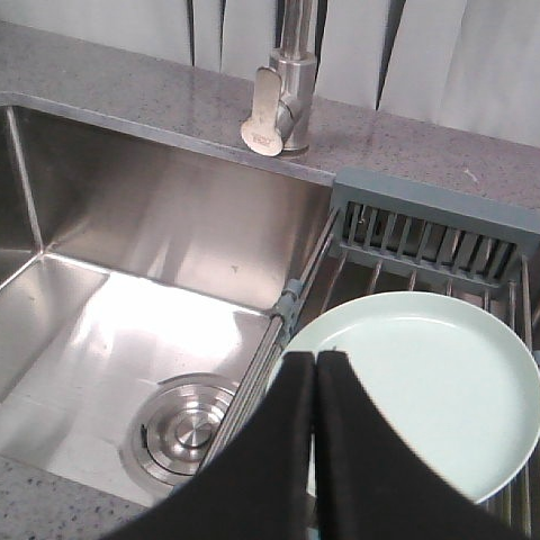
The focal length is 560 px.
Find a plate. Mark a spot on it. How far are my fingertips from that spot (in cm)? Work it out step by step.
Where the fingertips would meet: pixel (318, 395), depth ≈ 12.0 cm
Plate: pixel (444, 370), depth ≈ 40.2 cm
Ahead = object depth − fingertip depth = 40.2 − 12.0 = 28.2 cm
Right of the fingertips ≈ 9.1 cm
Down from the fingertips ≈ 5.2 cm
Total distance = √(ahead² + right² + down²) = √(28.2² + 9.1² + 5.2²) = 30.1 cm
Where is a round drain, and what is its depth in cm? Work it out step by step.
Location: (174, 428)
Edge pixels: (152, 475), (199, 375)
Size in pixels = √((199 − 152)² + (475 − 375)²) = 110 px
Real size ≈ 11.0 cm
Depth = focal length × real size ÷ size in pixels = 560 × 11.0 ÷ 110 = 56.0 cm
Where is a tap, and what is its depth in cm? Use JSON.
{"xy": [275, 129], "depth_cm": 48.8}
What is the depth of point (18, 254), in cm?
65.0
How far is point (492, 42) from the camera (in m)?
0.588
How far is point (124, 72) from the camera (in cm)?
66.8
